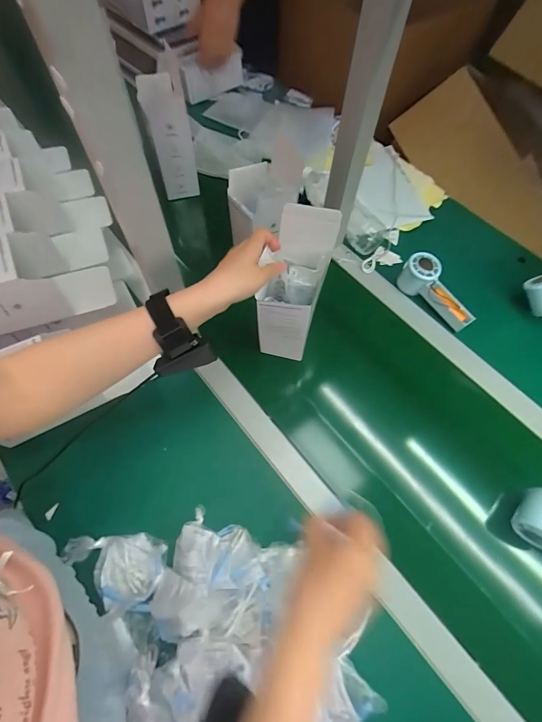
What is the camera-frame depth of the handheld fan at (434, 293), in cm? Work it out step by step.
Edge pixels: (403, 266), (475, 319)
True size parallel to the image plane: about 16.2 cm
Size in pixels = sqrt((475 - 403)^2 + (319 - 266)^2) = 89 px
Focal length: about 340 px
Distance = focal length * true size / size in pixels = 340 * 16.2 / 89 = 61.9 cm
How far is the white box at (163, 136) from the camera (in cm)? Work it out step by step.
Edge pixels: (152, 74), (191, 197)
True size parallel to the image plane: about 25.6 cm
Size in pixels = sqrt((191 - 152)^2 + (197 - 74)^2) = 129 px
Distance = focal length * true size / size in pixels = 340 * 25.6 / 129 = 67.5 cm
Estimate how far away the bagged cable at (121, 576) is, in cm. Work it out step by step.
Edge pixels: (62, 559), (165, 559)
True size parallel to the image plane: about 12.9 cm
Size in pixels = 165 - 62 = 103 px
Distance = focal length * true size / size in pixels = 340 * 12.9 / 103 = 42.6 cm
